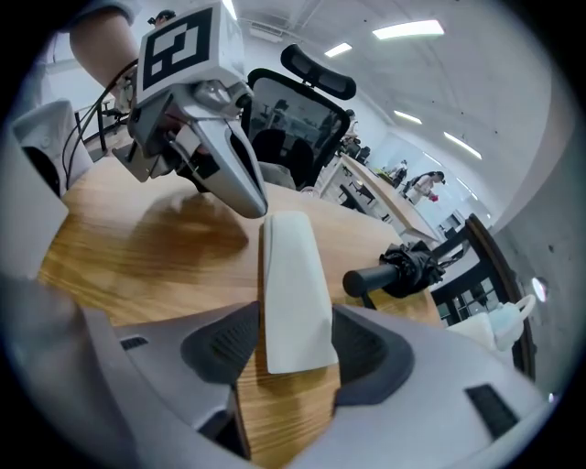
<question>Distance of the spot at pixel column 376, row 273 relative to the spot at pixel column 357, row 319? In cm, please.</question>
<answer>Around 11.4 cm.</answer>
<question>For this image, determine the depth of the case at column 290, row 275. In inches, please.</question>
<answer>I'd say 5.0 in.</answer>
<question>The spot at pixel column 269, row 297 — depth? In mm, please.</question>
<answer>Estimated at 111 mm.</answer>
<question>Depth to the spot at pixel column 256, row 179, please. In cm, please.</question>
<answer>It's about 13.9 cm away.</answer>
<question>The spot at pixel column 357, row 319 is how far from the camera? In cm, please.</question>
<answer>About 6.5 cm.</answer>
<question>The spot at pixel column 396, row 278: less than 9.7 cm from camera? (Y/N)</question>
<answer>N.</answer>
